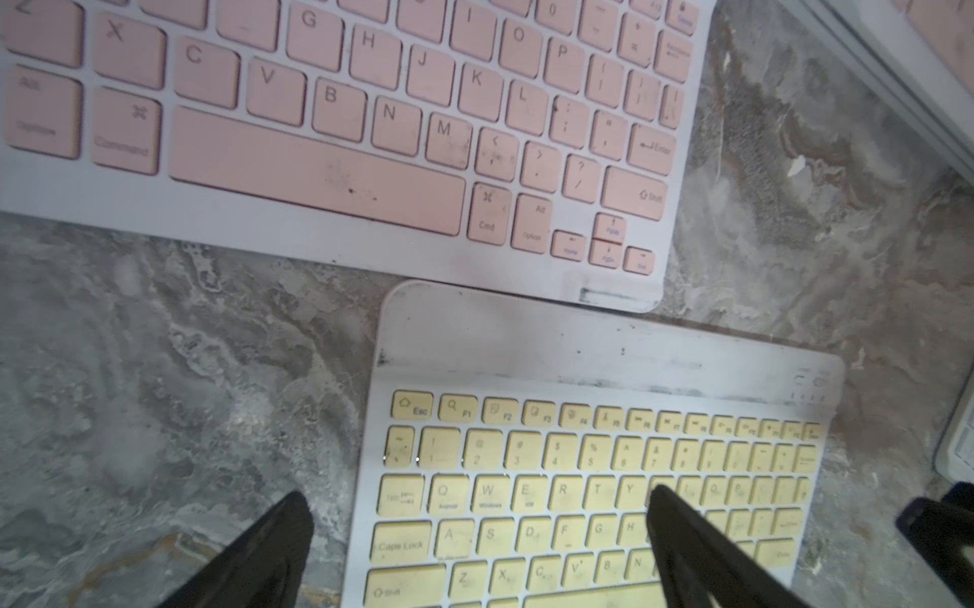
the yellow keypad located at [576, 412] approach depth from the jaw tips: 1.7 inches
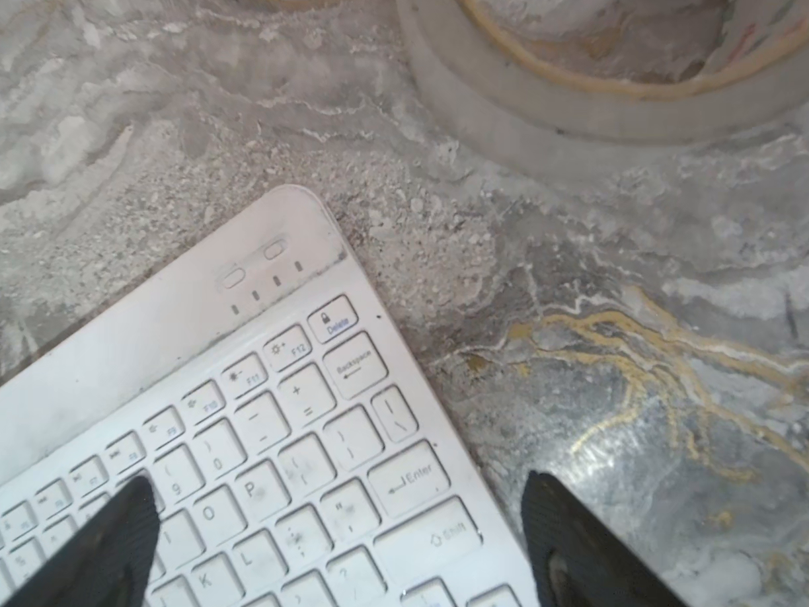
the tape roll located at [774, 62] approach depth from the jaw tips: 0.9 inches
